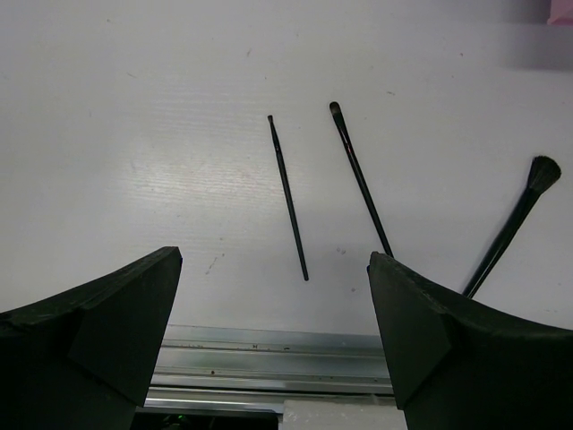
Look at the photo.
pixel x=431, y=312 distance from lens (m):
0.084
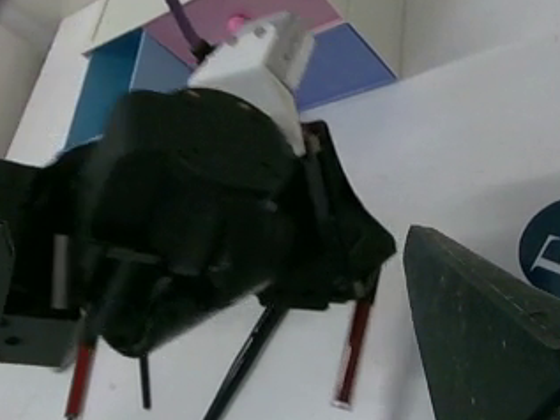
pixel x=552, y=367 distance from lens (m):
0.085
